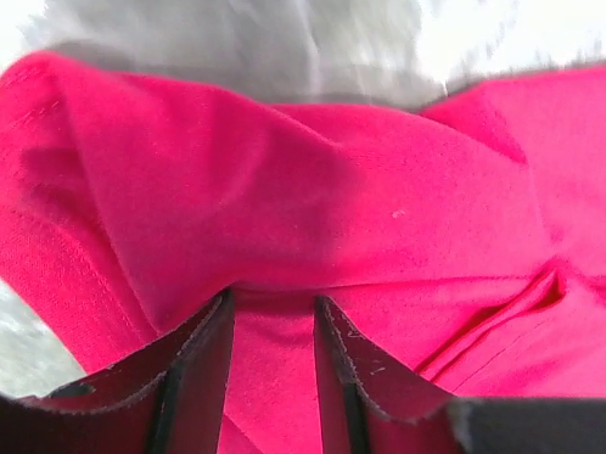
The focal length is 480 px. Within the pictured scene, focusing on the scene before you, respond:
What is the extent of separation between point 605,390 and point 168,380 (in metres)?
0.23

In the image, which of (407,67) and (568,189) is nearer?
(407,67)

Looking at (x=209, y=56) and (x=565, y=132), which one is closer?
(x=209, y=56)

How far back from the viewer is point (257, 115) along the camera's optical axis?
12.2cm

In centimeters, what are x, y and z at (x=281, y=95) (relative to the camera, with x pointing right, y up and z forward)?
(-0.6, 3.5, 12.9)

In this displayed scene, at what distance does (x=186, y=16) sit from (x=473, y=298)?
12.8 centimetres

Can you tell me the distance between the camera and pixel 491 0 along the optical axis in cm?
13.9

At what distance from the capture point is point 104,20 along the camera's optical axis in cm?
10.8

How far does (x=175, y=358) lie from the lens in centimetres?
9.0

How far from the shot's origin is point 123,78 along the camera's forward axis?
0.11 m

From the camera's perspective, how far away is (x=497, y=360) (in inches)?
7.43

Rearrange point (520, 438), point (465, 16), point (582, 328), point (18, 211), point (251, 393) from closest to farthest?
point (520, 438), point (18, 211), point (465, 16), point (251, 393), point (582, 328)

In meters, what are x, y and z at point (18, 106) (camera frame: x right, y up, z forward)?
(-0.064, 0.027, 0.106)

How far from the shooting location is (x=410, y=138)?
0.14 metres

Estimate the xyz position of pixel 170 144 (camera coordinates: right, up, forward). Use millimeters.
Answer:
(-33, 21, 119)

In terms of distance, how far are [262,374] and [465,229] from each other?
0.08m

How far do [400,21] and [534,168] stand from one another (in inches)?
2.78

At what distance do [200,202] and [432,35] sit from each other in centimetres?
8.0

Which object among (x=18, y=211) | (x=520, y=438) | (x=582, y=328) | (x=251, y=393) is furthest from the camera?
(x=582, y=328)

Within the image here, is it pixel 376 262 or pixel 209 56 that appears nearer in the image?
pixel 209 56

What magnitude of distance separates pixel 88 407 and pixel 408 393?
47 mm

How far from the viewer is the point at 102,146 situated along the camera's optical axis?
11.4 centimetres

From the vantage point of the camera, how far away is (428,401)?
7.0cm
